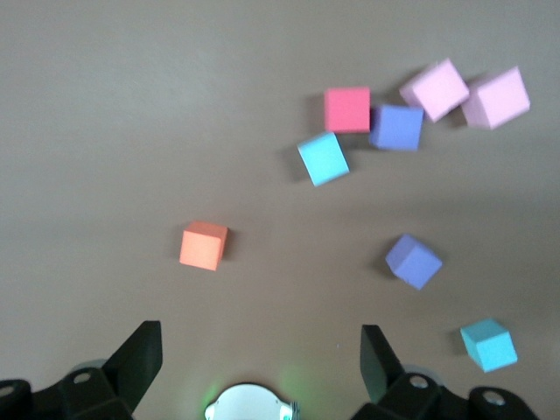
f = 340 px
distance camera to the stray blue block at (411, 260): 56.2 centimeters
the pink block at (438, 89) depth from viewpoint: 48.3 centimeters
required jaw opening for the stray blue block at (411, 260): 8.0 centimeters
